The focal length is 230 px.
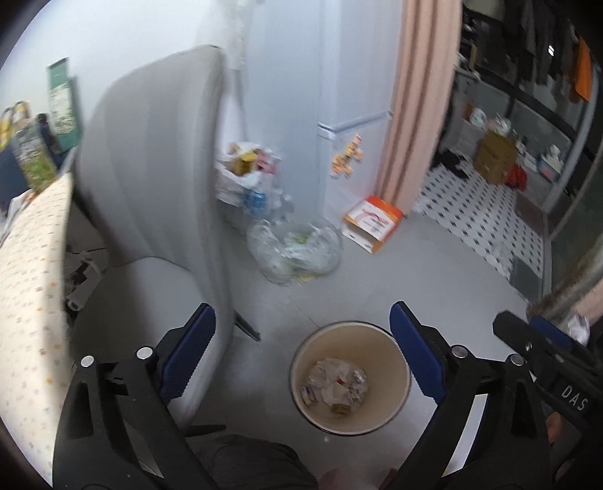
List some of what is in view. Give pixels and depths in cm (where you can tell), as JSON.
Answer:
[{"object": "cream waste bin", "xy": [403, 381], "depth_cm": 37.8}, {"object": "dotted cloth", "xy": [30, 283]}]

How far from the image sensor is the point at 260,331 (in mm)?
842

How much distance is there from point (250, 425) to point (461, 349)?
0.837 m

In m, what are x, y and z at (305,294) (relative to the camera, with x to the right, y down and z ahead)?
(0.019, 0.221, 0.948)

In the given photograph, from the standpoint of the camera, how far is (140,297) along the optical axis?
1.466 ft

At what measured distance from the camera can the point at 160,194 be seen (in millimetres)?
379

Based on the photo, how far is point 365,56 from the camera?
562mm

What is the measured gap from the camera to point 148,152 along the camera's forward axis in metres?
0.351

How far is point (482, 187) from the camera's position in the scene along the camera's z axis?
5.161ft

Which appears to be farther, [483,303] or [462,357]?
[483,303]

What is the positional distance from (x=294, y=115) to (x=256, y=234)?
18.32 inches

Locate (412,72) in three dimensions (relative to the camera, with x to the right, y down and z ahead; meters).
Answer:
(0.460, -0.700, 0.687)

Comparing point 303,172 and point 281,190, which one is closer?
point 303,172

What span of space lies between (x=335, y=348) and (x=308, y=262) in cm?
37.9

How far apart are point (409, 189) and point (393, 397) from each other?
96.3 cm

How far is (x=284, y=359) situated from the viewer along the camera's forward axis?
77.2 cm

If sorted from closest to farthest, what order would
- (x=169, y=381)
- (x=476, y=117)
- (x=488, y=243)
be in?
(x=169, y=381)
(x=488, y=243)
(x=476, y=117)

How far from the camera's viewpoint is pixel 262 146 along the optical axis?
100.5 centimetres
